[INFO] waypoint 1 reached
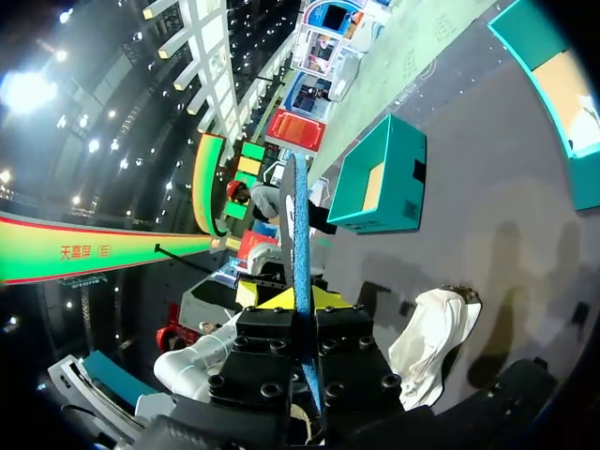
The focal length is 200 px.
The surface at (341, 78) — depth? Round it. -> about 17 feet
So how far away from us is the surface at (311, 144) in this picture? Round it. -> about 24 feet
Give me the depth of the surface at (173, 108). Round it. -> about 16 feet
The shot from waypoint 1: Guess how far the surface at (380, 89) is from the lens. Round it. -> about 10 feet
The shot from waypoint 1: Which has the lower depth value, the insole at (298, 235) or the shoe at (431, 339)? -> the insole
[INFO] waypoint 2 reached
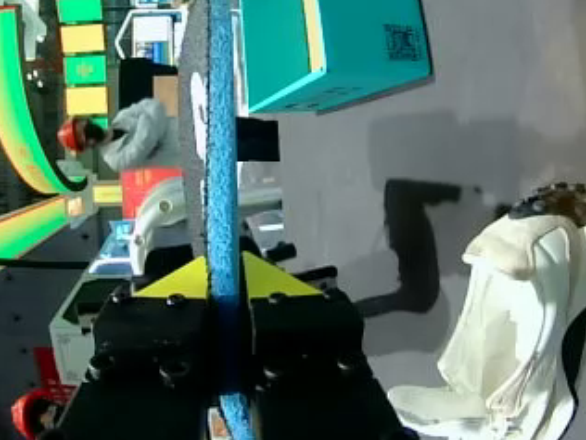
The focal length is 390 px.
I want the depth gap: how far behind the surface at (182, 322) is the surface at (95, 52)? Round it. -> about 20 feet
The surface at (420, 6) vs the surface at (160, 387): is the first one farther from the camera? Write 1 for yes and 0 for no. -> 1
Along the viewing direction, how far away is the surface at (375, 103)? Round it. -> about 2 feet
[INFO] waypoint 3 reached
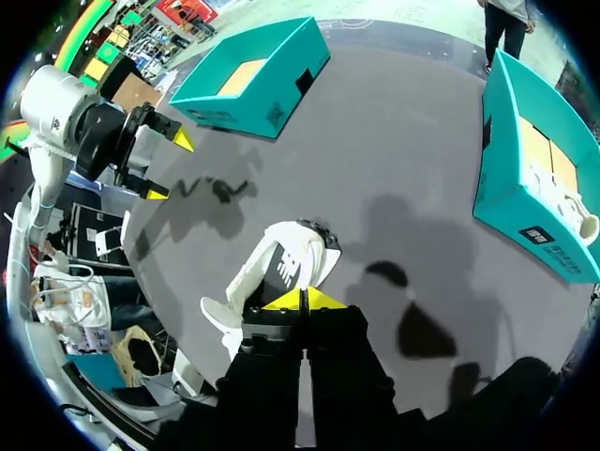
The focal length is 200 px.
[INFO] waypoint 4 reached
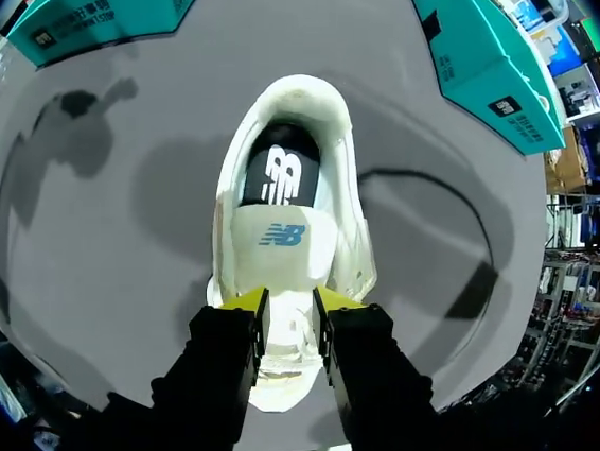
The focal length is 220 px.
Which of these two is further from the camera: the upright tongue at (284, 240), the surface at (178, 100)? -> the surface at (178, 100)
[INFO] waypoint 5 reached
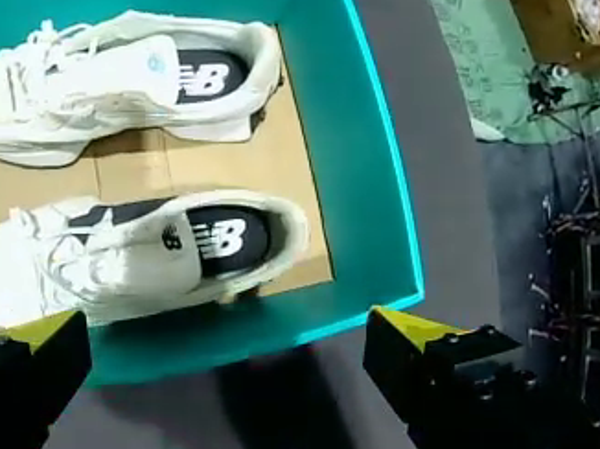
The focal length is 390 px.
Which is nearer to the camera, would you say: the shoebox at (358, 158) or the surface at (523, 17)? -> the shoebox at (358, 158)
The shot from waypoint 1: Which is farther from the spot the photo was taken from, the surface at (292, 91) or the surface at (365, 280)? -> the surface at (292, 91)
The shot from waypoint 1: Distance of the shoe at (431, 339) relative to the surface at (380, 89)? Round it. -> about 13 feet
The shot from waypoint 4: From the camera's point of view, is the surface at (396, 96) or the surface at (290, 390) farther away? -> the surface at (396, 96)
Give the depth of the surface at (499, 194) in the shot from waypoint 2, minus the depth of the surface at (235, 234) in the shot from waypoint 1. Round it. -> -24 feet
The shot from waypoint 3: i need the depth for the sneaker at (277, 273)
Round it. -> about 1 foot
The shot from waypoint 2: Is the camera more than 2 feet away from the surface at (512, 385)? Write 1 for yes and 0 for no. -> 0
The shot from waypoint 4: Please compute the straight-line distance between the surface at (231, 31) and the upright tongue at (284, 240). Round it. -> about 1 foot
